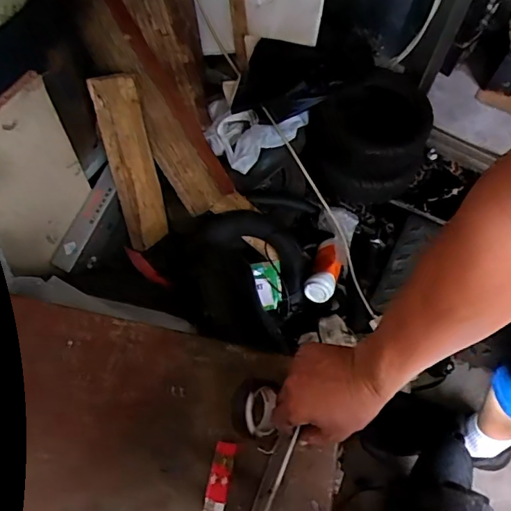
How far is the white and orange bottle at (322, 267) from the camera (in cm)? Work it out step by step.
Edge pixels: (333, 238), (310, 301)
Actual size ≈ 14.0 cm
Size in pixels = sqrt((333 - 310)^2 + (301 - 238)^2) = 67 px
Focal length ≈ 490 px
Depth = focal length * actual size / size in pixels = 490 * 14.0 / 67 = 102.4 cm
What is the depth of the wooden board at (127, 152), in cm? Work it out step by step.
Edge pixels: (107, 76), (152, 245)
Actual size ≈ 34.6 cm
Size in pixels = sqrt((152 - 107)^2 + (245 - 76)^2) = 175 px
Depth = focal length * actual size / size in pixels = 490 * 34.6 / 175 = 96.9 cm
